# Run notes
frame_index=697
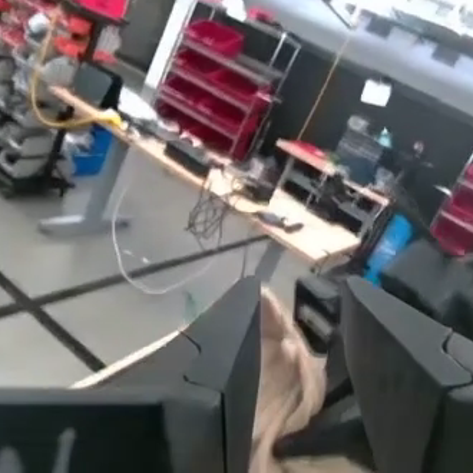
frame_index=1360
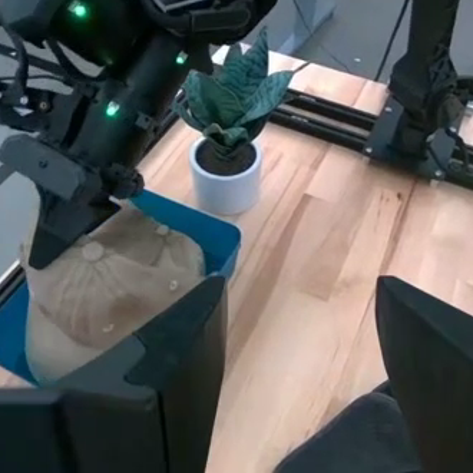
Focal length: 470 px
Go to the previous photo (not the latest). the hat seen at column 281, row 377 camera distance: 0.249 m
